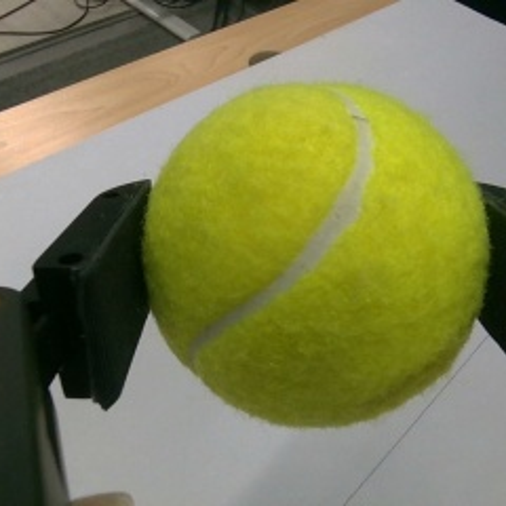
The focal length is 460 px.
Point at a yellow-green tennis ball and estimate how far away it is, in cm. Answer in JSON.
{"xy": [317, 245], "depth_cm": 7.2}
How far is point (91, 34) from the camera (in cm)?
177.9
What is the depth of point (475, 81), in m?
0.449
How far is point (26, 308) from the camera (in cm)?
7.5
